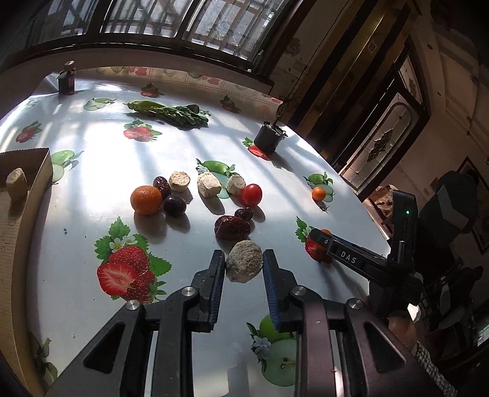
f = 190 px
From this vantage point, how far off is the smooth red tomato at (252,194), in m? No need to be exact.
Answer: 0.26 m.
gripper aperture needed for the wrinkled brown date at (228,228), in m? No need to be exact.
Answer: 0.03 m.
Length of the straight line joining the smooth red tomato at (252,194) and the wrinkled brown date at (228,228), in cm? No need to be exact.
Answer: 7 cm.
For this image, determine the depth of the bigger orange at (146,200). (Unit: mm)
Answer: 175 mm.
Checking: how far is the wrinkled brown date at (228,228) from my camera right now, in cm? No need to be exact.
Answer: 21 cm.
